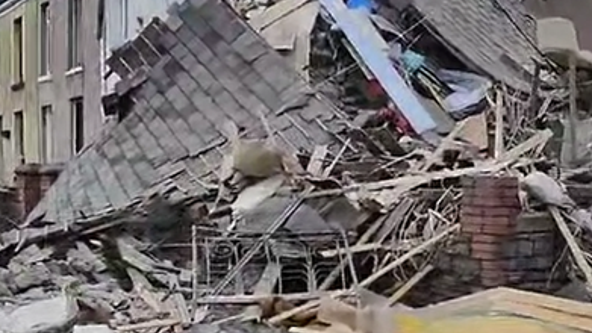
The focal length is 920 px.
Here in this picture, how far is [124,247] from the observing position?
9628mm

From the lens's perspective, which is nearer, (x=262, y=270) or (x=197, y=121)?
(x=262, y=270)

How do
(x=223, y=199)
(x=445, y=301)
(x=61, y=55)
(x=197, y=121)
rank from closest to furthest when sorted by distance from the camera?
(x=445, y=301), (x=223, y=199), (x=197, y=121), (x=61, y=55)

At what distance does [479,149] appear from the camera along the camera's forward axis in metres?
9.50

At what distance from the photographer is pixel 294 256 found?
27.3ft

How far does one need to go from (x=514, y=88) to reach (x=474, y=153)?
2.35 metres

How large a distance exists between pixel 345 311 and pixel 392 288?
37.2 inches

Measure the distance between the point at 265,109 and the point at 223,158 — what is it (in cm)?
95

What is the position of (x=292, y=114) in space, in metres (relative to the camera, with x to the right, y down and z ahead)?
(-0.05, -0.58, 10.56)

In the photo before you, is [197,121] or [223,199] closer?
[223,199]

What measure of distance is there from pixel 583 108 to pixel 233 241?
5260mm

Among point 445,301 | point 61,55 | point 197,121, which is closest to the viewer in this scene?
point 445,301

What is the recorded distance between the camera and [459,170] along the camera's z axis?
28.5ft

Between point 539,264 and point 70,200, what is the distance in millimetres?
5995

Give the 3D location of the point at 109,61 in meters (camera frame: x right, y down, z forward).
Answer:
(-2.69, -1.53, 13.25)

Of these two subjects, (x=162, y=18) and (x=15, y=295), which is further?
(x=162, y=18)

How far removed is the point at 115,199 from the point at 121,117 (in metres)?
2.40

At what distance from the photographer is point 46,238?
10416mm

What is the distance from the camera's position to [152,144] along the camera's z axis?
11.4m

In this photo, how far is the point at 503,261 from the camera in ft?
25.0

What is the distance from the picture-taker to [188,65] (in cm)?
1220

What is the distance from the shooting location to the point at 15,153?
23.9 meters

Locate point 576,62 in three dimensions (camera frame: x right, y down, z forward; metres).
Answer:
(3.20, -1.18, 11.50)
